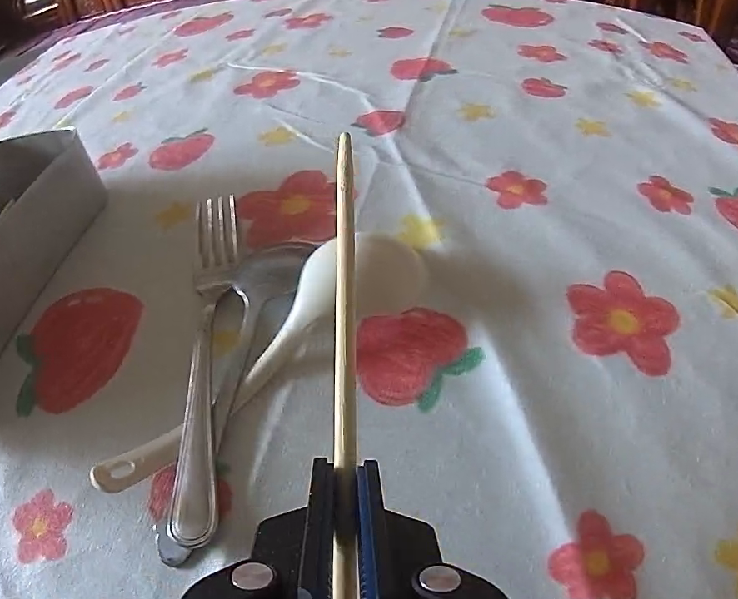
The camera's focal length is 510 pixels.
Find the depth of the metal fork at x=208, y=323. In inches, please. 9.0
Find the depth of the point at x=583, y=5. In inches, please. 20.3
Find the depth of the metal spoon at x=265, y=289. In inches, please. 9.4
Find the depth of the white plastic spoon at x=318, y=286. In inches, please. 8.2
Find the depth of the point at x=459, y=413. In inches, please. 7.4
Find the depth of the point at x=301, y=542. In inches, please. 3.5
